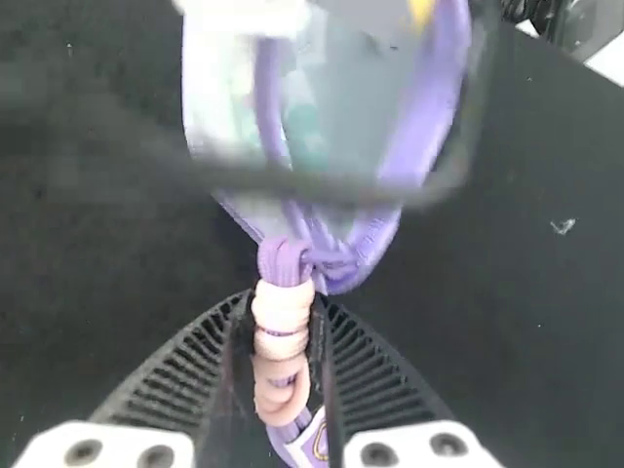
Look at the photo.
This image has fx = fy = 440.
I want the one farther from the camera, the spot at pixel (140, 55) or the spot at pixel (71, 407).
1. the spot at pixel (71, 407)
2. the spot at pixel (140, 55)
2. the spot at pixel (140, 55)

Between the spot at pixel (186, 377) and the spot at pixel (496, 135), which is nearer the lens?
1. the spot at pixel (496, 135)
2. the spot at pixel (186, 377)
2. the spot at pixel (186, 377)

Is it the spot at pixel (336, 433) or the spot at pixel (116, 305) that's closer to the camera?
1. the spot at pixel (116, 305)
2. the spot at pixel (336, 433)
2. the spot at pixel (336, 433)

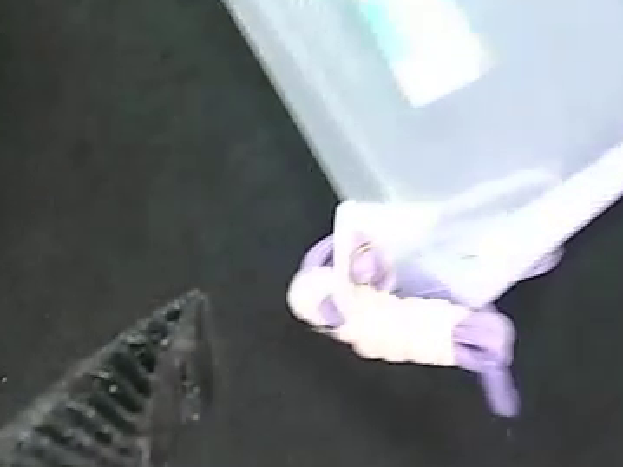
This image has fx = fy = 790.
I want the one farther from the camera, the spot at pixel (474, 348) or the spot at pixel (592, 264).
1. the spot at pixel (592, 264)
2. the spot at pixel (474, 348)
1. the spot at pixel (592, 264)

